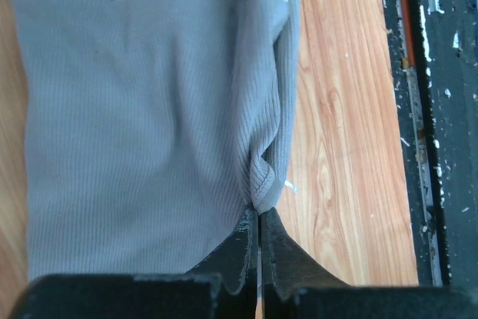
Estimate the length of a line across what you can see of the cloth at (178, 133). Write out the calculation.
Physical span ≈ 12.3 cm
Opposite edges: (26, 133), (291, 133)
Span in the image = 291 − 26 = 265 px
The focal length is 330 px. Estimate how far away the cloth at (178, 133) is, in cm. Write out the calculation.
Distance = focal length × physical span ÷ span in the image = 330 × 12.3 ÷ 265 = 15.3 cm
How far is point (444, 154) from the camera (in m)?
0.28
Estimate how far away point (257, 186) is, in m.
0.14
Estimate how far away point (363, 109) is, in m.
0.24
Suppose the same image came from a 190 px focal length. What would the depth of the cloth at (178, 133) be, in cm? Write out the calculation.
Distance = focal length × physical span ÷ span in the image = 190 × 12.3 ÷ 265 = 8.8 cm
